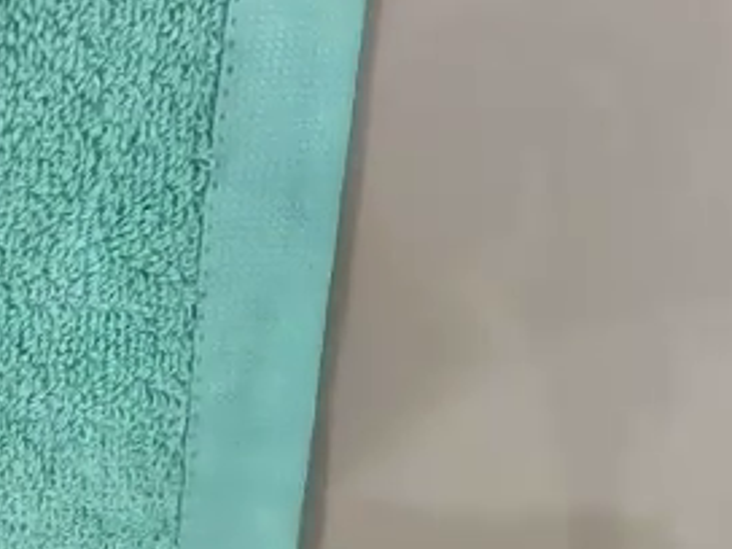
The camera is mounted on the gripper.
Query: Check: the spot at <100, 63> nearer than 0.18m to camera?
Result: yes
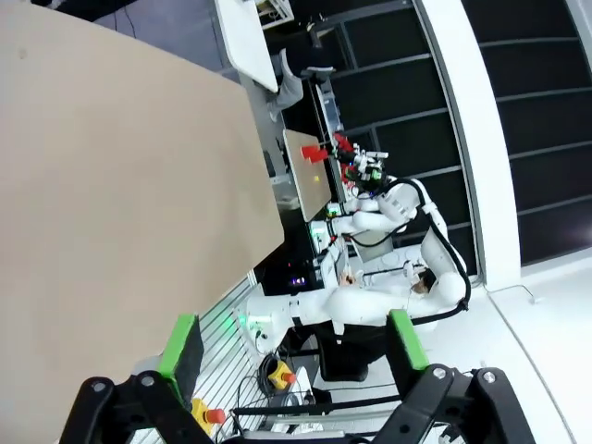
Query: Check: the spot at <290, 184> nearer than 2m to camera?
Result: no
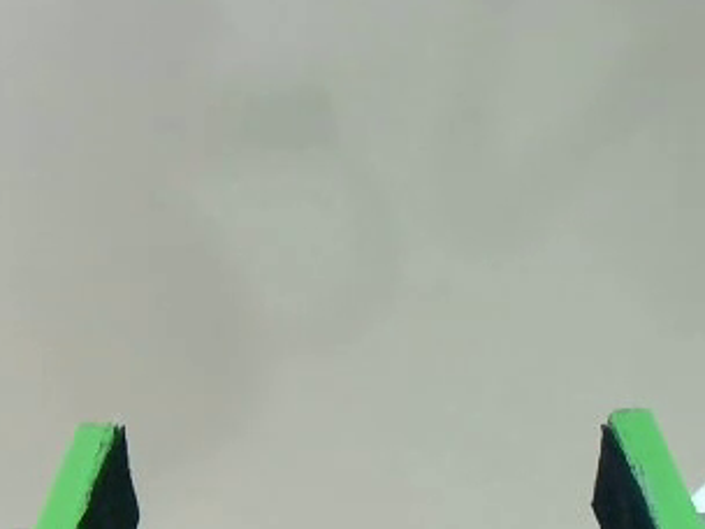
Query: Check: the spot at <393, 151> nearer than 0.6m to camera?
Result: yes
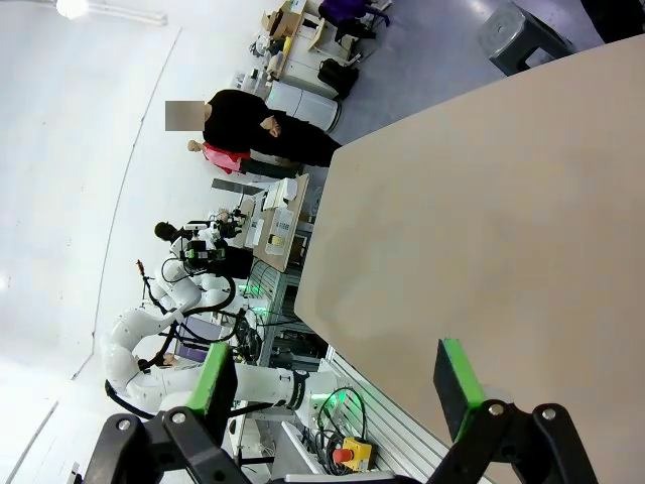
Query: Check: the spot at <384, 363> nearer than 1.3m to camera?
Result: yes
